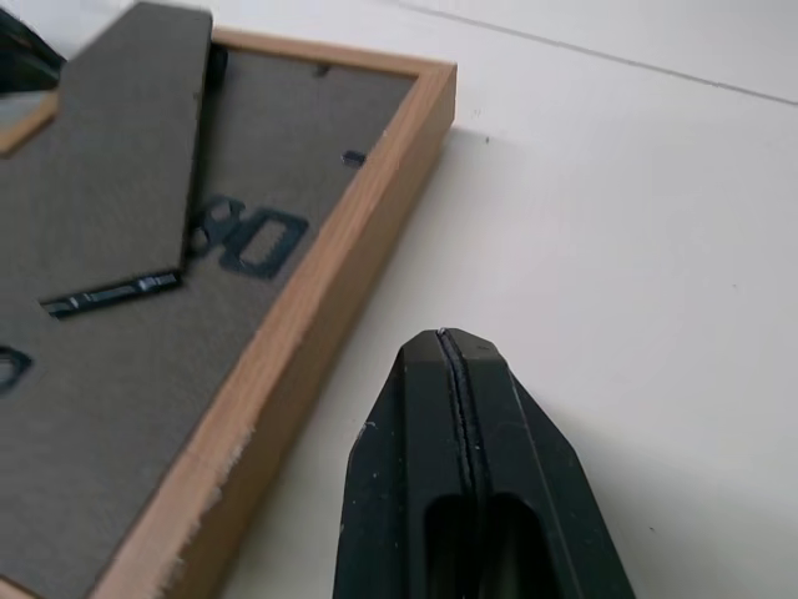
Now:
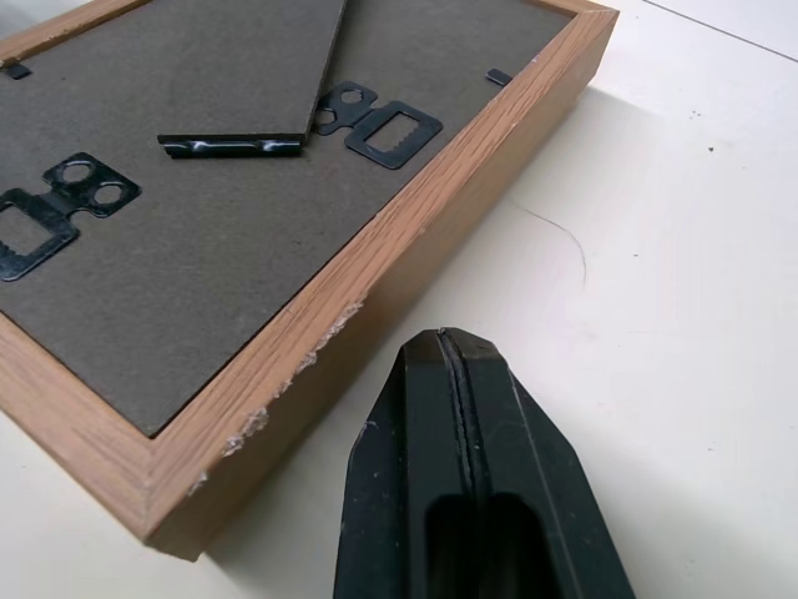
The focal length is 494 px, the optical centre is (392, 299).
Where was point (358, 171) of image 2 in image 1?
[236, 289]
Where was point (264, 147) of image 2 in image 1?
[143, 288]
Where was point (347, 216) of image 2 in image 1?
[231, 339]
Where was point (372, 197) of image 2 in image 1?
[251, 313]
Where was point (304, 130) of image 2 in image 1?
[177, 263]
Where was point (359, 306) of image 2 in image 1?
[252, 431]
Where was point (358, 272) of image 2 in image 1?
[246, 397]
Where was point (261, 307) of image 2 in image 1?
[162, 454]
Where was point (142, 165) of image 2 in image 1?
[32, 330]
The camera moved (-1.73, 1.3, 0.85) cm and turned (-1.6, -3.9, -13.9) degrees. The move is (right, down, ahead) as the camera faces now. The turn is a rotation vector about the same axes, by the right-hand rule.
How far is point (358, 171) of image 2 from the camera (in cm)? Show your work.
Match in image 1: (236, 289)
Lens distortion: small
With the camera's turn undone = (236, 289) rotated by (1.6, 3.9, 13.9) degrees = (280, 243)
Parallax in x = 280 - 358 = -78 px
Pixels from centre = 280 - 392 = -112 px
Depth = (focal length * move right - pixels from centre * move ahead) / parallax = (494 * (-1.73) - (-112) * 0.85) / (-78) = (-854.62 - (-95.2)) / (-78) = -759.42 / (-78) = 9.7 cm
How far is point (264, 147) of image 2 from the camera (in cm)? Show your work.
Match in image 1: (143, 288)
Lens distortion: small
With the camera's turn undone = (143, 288) rotated by (1.6, 3.9, 13.9) degrees = (194, 221)
Parallax in y = 221 - 147 = 74 px
Pixels from centre = 221 - 299 = -78 px
Depth = (focal length * move down - pixels from centre * move ahead) / parallax = (494 * 1.3 - (-78) * 0.85) / 74 = (642.2 - (-66.3)) / 74 = 708.5 / 74 = 9.6 cm
